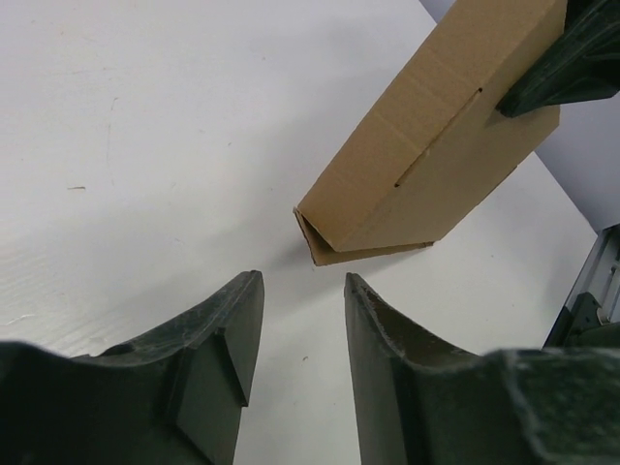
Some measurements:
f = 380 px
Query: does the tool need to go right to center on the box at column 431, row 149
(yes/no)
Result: yes
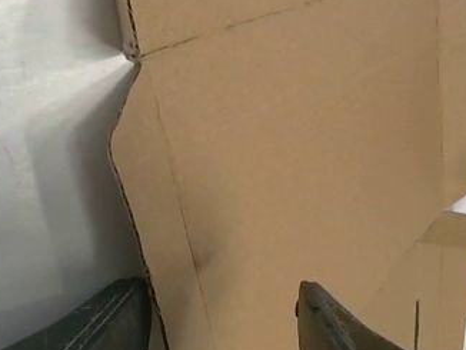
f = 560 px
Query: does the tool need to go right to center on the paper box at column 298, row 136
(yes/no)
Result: yes
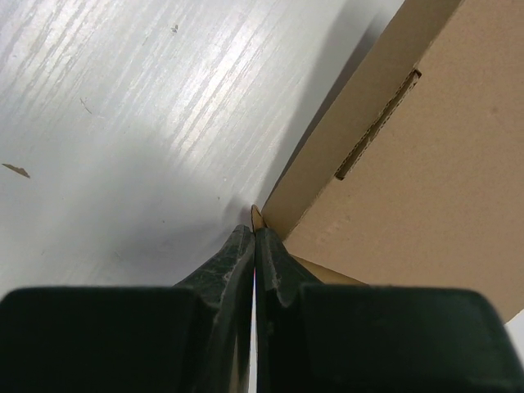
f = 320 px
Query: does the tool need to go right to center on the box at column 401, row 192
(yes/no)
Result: yes
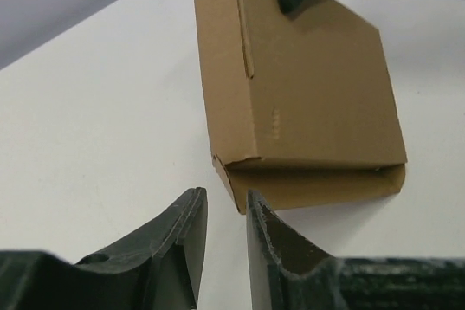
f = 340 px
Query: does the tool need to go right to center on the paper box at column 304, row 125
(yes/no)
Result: yes
